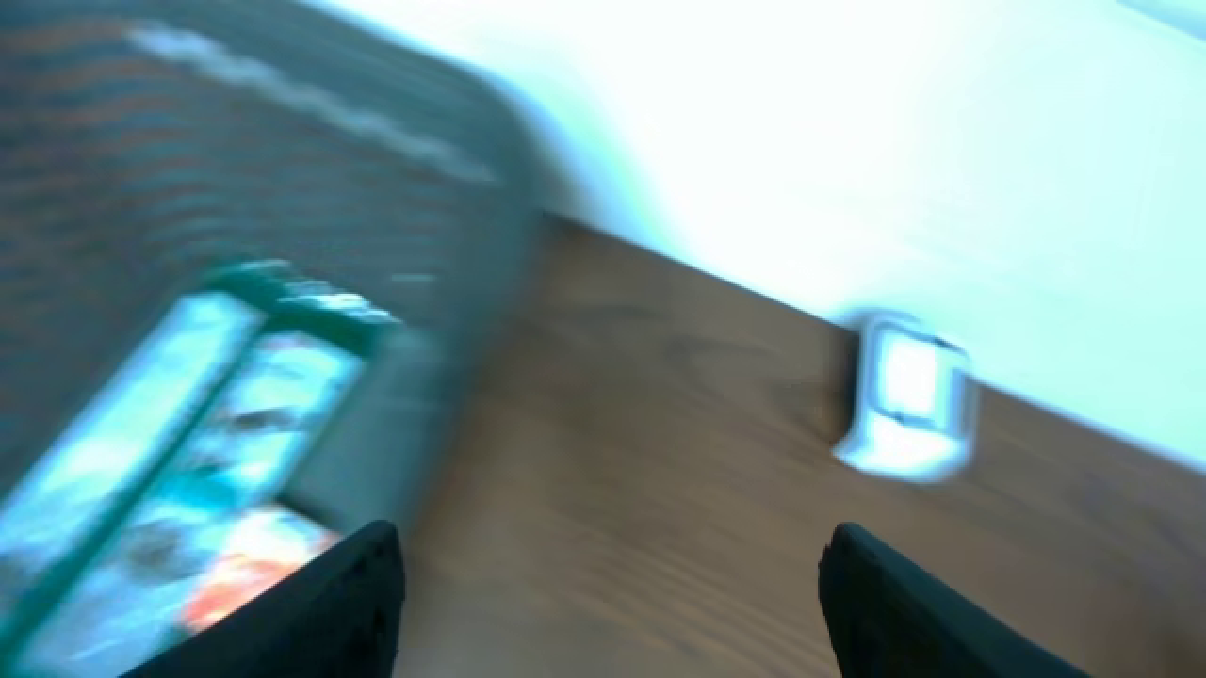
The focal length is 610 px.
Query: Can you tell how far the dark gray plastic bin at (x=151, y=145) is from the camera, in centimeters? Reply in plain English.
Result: Somewhere near 38.6 cm.
